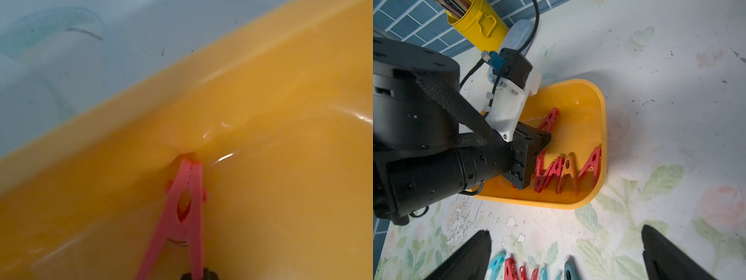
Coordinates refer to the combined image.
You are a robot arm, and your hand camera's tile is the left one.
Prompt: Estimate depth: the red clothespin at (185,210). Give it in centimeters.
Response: 9.5

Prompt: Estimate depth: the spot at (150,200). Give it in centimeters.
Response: 10.0

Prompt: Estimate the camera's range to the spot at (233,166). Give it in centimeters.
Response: 9.7

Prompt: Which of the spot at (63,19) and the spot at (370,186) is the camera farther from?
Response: spot at (63,19)

